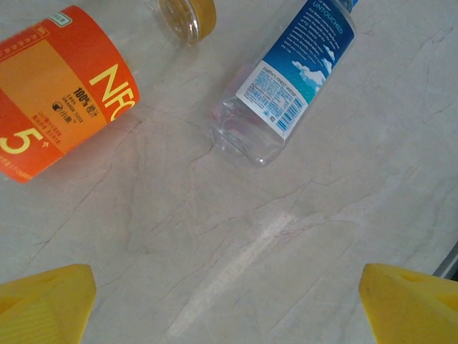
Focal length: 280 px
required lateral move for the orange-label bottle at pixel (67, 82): Left
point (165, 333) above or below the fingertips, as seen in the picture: Below
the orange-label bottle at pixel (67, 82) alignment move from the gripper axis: Left 7 cm, then up 5 cm
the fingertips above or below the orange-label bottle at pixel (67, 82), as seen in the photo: Below
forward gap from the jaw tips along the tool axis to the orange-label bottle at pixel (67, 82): 6 cm
